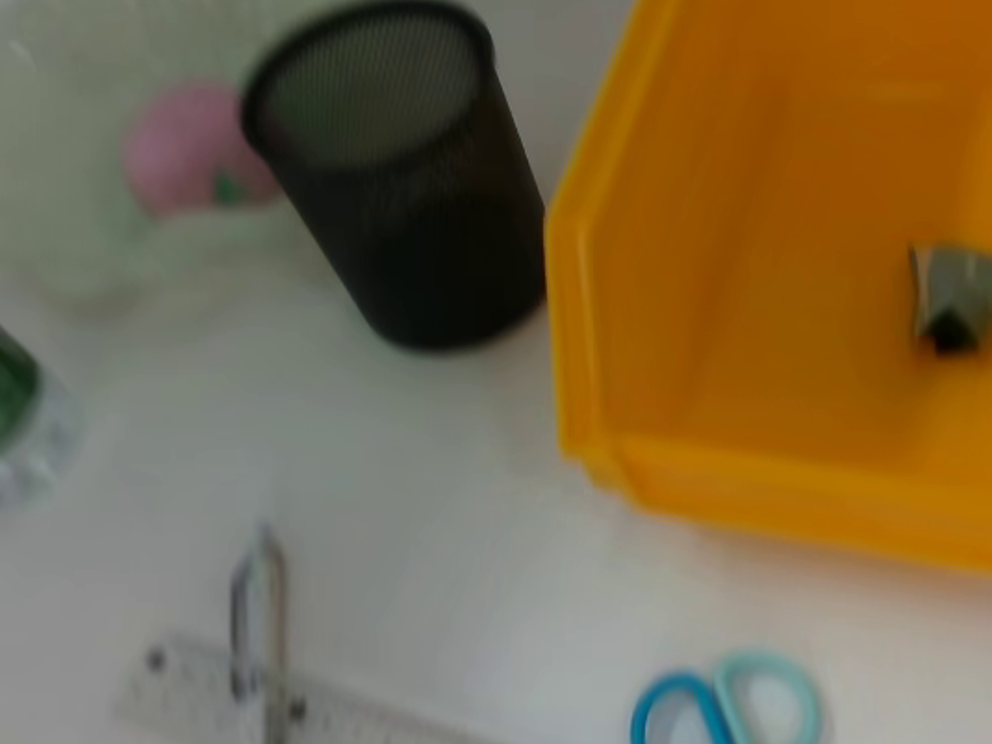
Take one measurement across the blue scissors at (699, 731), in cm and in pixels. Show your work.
True size ≈ 5.2 cm
Endpoints: (631, 731), (820, 731)
Size in pixels = 820 - 631 = 189 px
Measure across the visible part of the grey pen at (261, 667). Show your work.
True size ≈ 1.7 cm
Endpoints: (233, 668), (285, 667)
Size in pixels = √((285 - 233)² + (668 - 667)²) = 52 px
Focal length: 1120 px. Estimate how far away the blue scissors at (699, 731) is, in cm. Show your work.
Distance = focal length · true size / size in pixels = 1120 · 5.2 / 189 = 30.8 cm
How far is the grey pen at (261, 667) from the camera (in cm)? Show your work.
Distance = focal length · true size / size in pixels = 1120 · 1.7 / 52 = 36.6 cm
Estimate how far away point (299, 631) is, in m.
0.359
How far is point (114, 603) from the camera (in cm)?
37.9
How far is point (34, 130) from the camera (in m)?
0.508
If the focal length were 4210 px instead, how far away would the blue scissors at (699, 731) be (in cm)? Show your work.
Distance = focal length · true size / size in pixels = 4210 · 5.2 / 189 = 115.8 cm
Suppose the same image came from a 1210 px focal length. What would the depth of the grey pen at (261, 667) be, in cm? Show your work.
Distance = focal length · true size / size in pixels = 1210 · 1.7 / 52 = 39.6 cm
